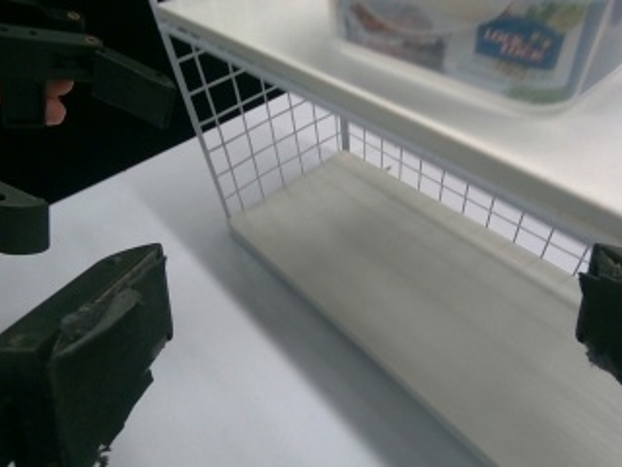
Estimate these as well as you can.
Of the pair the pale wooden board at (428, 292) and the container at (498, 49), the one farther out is the pale wooden board.
